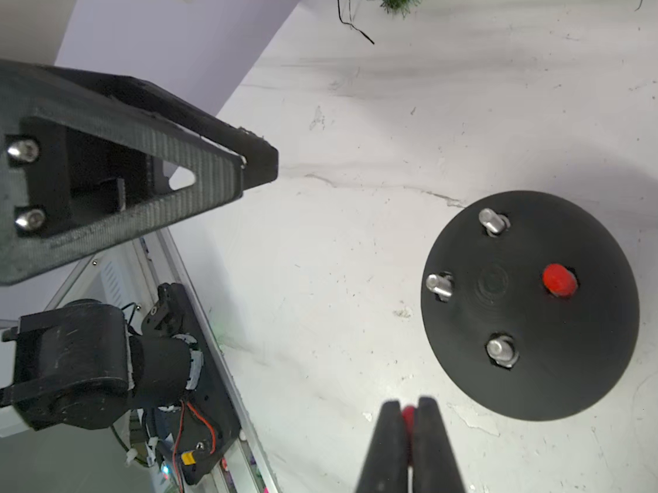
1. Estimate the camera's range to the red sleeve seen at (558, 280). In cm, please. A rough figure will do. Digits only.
16
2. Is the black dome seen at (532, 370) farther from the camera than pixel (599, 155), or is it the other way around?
pixel (599, 155)
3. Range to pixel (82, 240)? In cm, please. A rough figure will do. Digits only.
15
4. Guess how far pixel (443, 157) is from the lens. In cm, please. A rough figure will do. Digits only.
34
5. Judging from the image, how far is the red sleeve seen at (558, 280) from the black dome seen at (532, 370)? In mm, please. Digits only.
43
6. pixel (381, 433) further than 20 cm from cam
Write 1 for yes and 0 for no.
0
